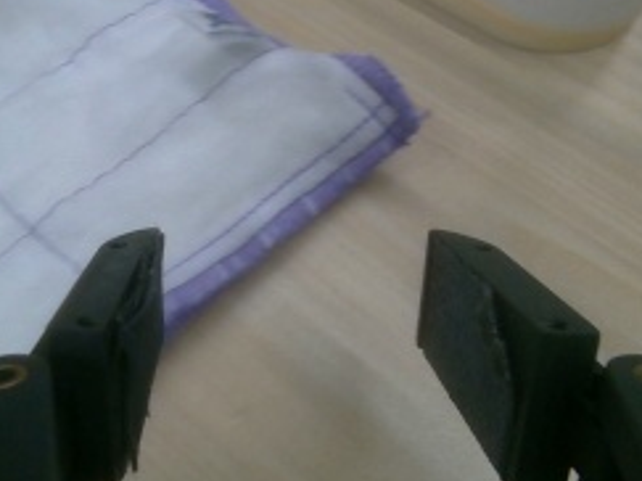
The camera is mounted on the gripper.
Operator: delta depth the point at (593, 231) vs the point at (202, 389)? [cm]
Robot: 2.7 centimetres
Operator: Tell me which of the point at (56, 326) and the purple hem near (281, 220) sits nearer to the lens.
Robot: The point at (56, 326)
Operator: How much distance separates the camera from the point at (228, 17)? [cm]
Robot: 18.5 centimetres
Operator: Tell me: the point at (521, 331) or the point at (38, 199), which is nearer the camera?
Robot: The point at (521, 331)
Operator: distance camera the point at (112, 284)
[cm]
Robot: 7.7 centimetres
